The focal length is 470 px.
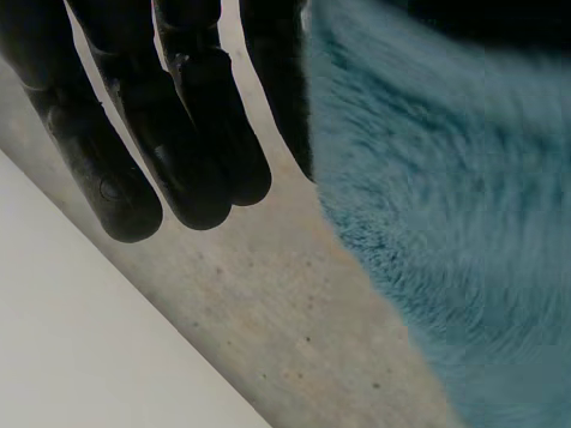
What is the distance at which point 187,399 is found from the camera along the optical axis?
0.51m

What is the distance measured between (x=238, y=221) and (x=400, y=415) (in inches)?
12.21

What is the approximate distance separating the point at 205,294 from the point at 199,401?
0.490 feet

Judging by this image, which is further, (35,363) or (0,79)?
(0,79)

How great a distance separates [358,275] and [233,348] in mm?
186

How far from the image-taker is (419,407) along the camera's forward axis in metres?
0.51

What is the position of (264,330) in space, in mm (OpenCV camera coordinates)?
(-27, 148, 591)

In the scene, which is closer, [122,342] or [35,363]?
[35,363]

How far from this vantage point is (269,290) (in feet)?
1.97

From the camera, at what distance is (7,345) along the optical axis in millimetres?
407

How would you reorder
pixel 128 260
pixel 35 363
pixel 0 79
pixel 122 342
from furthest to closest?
pixel 0 79, pixel 128 260, pixel 122 342, pixel 35 363

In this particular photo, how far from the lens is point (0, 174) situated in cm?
72.5

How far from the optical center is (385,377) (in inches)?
20.96

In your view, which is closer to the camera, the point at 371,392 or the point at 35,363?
the point at 35,363

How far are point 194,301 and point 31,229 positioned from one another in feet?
0.81

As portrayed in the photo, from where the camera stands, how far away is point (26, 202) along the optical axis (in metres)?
0.69

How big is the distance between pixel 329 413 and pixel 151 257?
1.063ft

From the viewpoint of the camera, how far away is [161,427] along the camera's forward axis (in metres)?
0.46

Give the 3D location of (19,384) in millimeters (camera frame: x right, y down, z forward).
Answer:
(-226, 145, 380)

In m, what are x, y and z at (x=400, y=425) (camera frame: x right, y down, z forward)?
(0.126, 0.233, 0.516)

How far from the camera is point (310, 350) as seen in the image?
1.859ft

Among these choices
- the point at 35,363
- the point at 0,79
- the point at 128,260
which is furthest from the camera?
the point at 0,79

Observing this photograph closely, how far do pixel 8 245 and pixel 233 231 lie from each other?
0.917 feet
